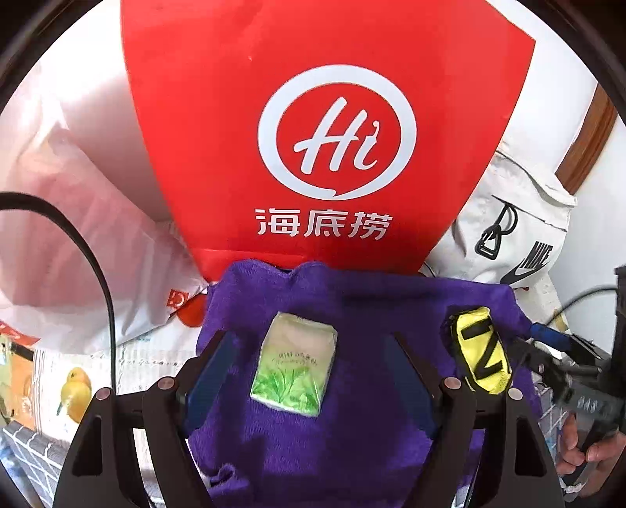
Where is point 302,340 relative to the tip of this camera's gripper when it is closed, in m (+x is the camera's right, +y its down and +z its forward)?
(-0.005, 0.019, 0.050)

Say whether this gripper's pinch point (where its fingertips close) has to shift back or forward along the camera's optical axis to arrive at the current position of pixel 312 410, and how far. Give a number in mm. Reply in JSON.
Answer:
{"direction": "forward", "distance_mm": 28}

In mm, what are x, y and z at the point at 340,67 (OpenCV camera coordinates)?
(14, -92, 79)

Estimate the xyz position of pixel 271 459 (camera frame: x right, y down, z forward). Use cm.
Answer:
(-3.0, 14.9, 14.6)

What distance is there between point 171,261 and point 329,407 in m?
0.193

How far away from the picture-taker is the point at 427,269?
267mm

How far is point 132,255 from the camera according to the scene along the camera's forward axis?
14.9 centimetres

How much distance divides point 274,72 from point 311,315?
0.620 feet

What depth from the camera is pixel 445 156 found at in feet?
0.391

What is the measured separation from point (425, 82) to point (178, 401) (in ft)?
0.561

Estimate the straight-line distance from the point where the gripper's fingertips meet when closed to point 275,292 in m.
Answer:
0.080

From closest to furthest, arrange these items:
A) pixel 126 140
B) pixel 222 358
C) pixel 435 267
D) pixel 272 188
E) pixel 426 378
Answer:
1. pixel 426 378
2. pixel 222 358
3. pixel 272 188
4. pixel 126 140
5. pixel 435 267

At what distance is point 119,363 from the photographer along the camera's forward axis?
0.169 meters

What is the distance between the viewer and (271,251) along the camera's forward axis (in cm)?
19.4

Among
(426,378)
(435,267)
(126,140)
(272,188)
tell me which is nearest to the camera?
(426,378)

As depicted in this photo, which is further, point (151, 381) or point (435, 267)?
point (435, 267)

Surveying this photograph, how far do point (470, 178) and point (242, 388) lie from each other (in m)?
0.234

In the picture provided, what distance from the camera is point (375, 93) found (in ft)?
0.295

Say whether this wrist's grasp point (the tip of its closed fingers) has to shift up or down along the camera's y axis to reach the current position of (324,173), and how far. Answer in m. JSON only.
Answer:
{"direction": "up", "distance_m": 0.092}

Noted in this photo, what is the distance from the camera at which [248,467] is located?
129 mm

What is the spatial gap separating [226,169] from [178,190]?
39 mm

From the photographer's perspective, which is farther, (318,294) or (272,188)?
(318,294)

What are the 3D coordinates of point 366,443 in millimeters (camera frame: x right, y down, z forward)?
(48, 144, 160)

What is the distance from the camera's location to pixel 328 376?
17.5 cm

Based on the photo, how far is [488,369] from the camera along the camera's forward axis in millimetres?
179

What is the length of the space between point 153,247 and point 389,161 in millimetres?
190

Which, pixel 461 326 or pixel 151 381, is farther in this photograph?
pixel 461 326
